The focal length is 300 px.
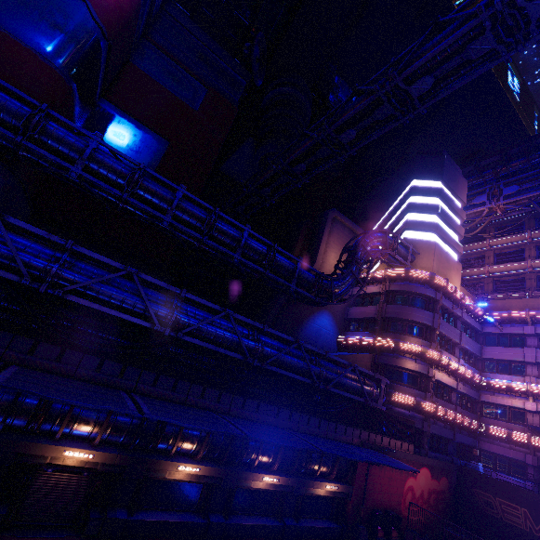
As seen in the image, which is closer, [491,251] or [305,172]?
[305,172]

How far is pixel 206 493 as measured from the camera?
1548cm

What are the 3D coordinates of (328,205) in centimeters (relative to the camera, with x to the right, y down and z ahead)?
(1264, -1364, 6365)

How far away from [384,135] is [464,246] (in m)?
28.4

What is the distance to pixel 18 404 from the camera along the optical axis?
1181 centimetres

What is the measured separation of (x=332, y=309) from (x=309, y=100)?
32238mm

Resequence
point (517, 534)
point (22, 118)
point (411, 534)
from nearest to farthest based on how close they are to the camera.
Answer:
point (22, 118)
point (411, 534)
point (517, 534)

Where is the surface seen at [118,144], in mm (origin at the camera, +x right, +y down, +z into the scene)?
(-13433, -11129, 26902)

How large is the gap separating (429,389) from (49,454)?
92.5 feet

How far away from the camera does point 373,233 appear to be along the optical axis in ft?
96.8

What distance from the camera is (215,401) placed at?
15912 mm

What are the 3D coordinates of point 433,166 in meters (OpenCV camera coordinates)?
(20.64, -12.93, 37.23)

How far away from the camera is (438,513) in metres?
24.7

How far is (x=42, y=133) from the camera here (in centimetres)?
1548

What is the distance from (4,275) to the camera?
11.0 meters

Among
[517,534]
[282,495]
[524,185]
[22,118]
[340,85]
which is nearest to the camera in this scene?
[22,118]

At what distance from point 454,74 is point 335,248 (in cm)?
2236

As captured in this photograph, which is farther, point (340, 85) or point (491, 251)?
point (340, 85)

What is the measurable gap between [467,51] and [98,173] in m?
19.4

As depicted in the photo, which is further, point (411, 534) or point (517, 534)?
point (517, 534)

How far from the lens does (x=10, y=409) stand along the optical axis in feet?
37.9

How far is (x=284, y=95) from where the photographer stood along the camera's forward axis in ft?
139

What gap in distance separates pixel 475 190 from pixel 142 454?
52614mm
